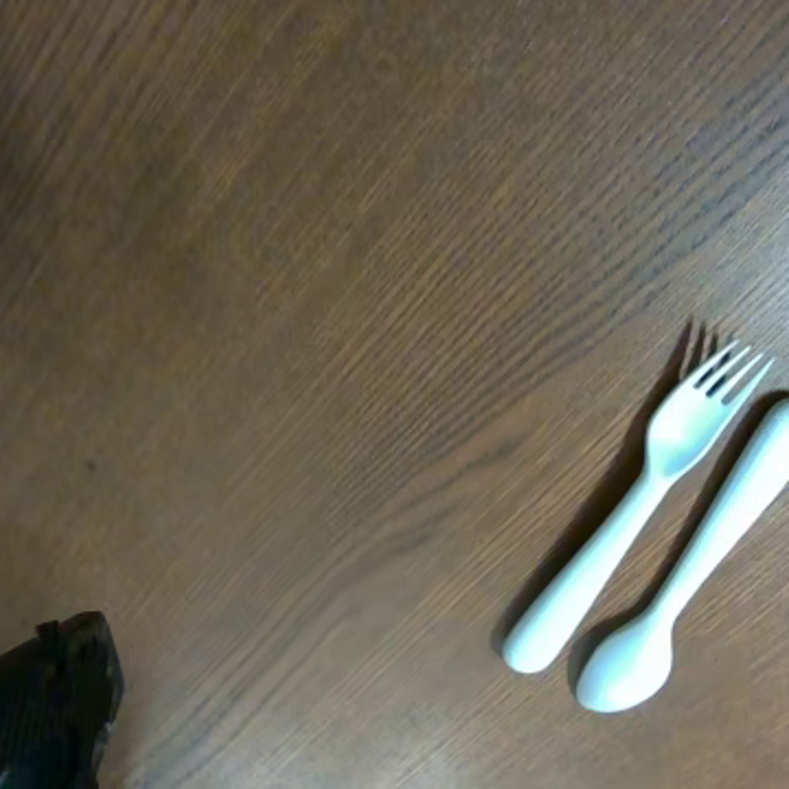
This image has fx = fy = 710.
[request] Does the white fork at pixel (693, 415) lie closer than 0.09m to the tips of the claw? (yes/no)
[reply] No.
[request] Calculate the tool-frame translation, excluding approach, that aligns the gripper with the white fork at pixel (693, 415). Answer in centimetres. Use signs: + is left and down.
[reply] (-8.2, 4.2)
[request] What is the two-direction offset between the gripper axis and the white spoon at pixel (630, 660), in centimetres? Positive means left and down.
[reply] (-6.9, 15.0)
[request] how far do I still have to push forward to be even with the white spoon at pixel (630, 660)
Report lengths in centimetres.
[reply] 14.8
